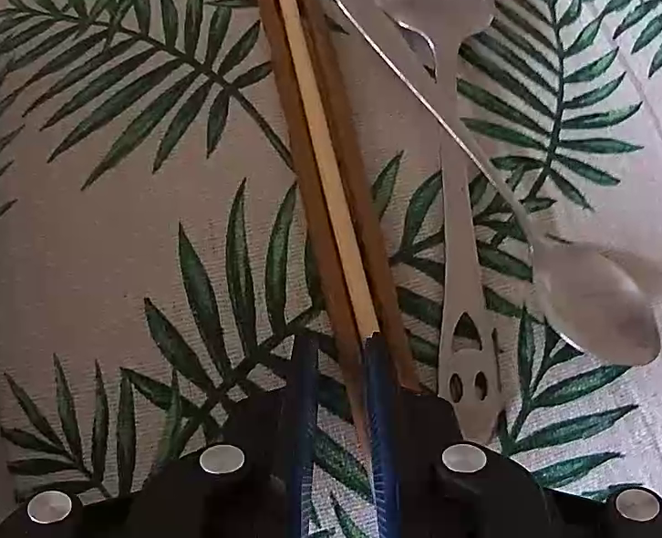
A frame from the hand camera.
real distance the point at 193,93 to the point at 136,222 - 4 centimetres
sensor-to-point at 154,384 distance - 13 centimetres
dist the point at 154,384 to the point at 384,81 - 11 centimetres
the point at 9,187 → the point at 191,247 length - 6 centimetres
depth to the point at 193,93 - 15 centimetres
the point at 384,81 distance from viewpoint - 16 centimetres
the point at 136,222 depth estimate - 14 centimetres
